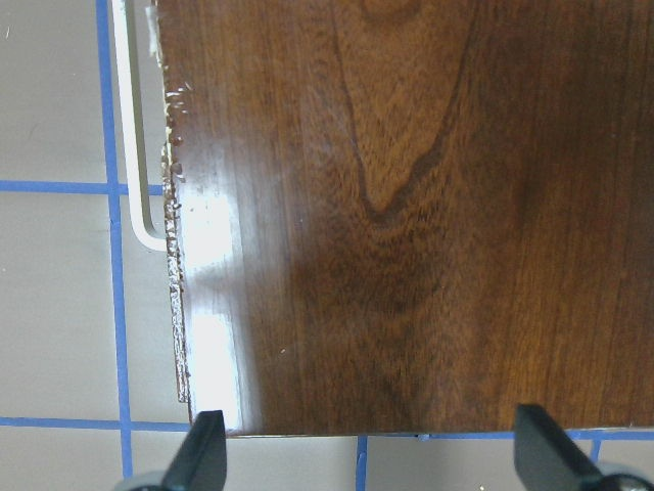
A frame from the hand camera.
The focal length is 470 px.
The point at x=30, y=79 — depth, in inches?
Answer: 16.4 inches or so.
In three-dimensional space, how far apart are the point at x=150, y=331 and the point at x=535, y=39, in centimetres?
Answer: The distance is about 40.3 centimetres.
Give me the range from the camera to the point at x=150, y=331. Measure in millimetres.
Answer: Around 460 millimetres.
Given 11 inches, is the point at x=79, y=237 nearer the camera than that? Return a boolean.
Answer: False
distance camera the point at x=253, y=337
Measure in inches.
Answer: Roughly 9.4 inches.
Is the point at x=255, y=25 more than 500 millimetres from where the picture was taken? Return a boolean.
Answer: False
